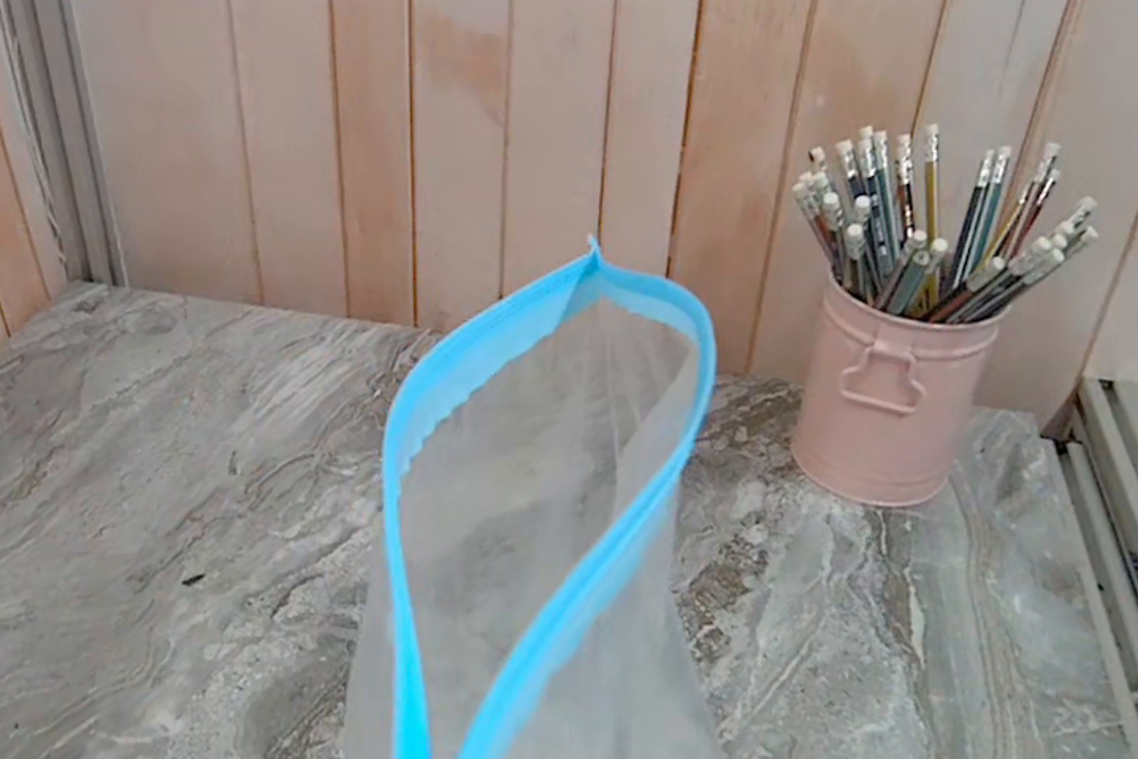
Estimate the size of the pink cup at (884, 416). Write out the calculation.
Real span ~ 10.4 cm
Endpoints: (864, 503), (907, 321)
Apparent span = sqrt((907 - 864)**2 + (503 - 321)**2) = 187 px
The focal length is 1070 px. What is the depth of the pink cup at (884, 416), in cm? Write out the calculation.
Depth = focal length * real span / apparent span = 1070 * 10.4 / 187 = 59.5 cm
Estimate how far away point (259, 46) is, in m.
0.710
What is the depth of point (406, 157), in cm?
73.0
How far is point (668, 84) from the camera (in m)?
0.667
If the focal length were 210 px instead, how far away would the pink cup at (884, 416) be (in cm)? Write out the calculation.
Depth = focal length * real span / apparent span = 210 * 10.4 / 187 = 11.7 cm
